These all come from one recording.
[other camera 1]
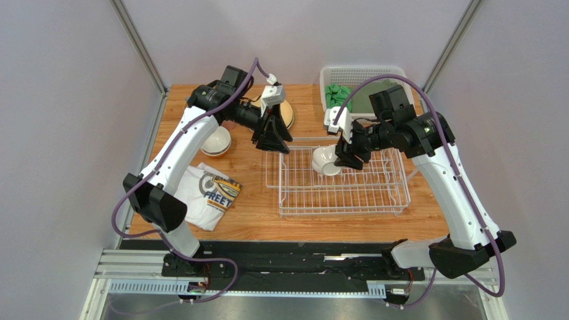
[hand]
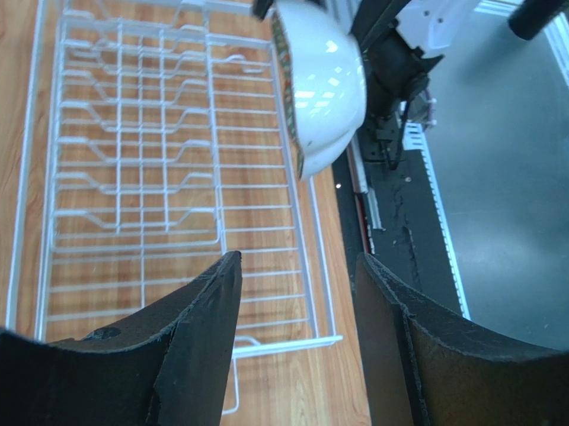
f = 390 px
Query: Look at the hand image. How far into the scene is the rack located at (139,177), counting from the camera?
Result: Around 18.6 inches.
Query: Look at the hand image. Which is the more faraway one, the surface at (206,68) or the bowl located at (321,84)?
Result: The more distant is the surface at (206,68).
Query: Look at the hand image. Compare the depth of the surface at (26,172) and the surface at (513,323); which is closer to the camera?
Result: The surface at (26,172), it seems.
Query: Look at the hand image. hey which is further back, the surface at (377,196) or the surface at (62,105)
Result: The surface at (377,196), by depth.
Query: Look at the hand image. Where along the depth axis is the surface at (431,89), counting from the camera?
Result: About 25.5 inches.
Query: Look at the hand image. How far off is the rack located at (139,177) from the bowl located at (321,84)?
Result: Best guess: 13.7 inches.
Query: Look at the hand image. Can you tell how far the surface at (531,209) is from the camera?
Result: Its depth is about 24.0 inches.
